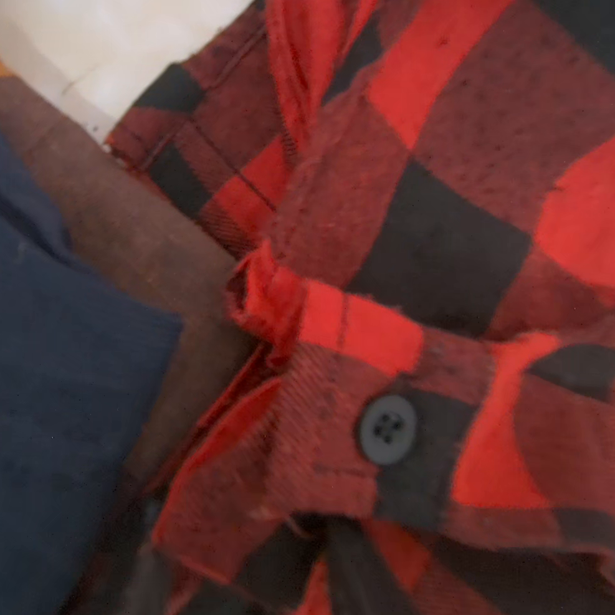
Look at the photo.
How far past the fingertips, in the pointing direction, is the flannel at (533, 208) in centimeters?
3.1
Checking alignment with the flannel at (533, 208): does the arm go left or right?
right
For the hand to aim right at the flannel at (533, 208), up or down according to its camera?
up
